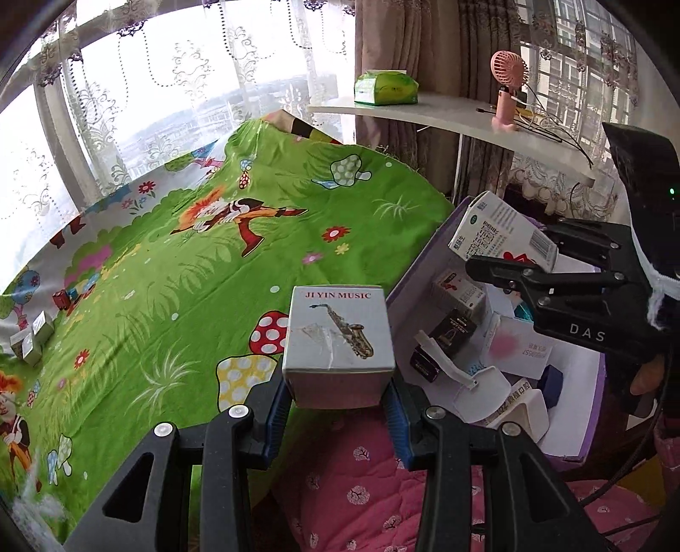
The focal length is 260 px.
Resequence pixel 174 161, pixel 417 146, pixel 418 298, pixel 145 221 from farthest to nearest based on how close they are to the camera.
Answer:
pixel 417 146, pixel 174 161, pixel 145 221, pixel 418 298

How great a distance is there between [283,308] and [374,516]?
0.21 m

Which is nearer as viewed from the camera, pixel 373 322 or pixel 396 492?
pixel 373 322

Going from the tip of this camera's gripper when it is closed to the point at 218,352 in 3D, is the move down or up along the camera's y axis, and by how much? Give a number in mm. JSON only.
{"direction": "down", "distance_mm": 21}

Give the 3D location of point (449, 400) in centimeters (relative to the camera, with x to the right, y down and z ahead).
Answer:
(13.2, 12.4, 26.5)

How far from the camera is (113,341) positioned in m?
0.24

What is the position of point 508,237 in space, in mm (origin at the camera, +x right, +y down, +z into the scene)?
(104, -34, 131)

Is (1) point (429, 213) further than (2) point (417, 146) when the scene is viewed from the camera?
No

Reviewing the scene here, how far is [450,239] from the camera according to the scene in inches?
13.43

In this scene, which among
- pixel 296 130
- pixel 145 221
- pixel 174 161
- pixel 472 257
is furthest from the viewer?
pixel 174 161

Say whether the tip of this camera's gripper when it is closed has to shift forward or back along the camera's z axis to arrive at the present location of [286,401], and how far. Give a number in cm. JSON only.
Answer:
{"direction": "back", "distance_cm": 3.6}

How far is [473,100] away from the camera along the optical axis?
683 millimetres

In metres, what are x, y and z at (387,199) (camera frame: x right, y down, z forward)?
(0.077, -0.137, 0.363)

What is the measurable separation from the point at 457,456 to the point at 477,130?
0.50 m

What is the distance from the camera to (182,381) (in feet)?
0.67

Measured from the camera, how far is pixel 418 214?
328 millimetres

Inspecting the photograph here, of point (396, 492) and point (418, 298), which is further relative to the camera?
point (418, 298)

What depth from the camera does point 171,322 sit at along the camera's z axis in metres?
0.25

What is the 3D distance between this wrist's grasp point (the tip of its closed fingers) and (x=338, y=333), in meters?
0.04

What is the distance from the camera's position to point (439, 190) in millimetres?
1209

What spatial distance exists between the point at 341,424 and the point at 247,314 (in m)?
0.14

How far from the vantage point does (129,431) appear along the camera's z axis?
0.554 ft

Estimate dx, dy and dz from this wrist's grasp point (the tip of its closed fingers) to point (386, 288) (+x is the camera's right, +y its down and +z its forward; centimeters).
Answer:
(4.9, -4.0, 11.8)

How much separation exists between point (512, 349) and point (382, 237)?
0.21m

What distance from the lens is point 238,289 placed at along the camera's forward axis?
0.907 feet

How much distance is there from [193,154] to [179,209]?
0.698 ft

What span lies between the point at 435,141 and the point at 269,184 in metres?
1.00
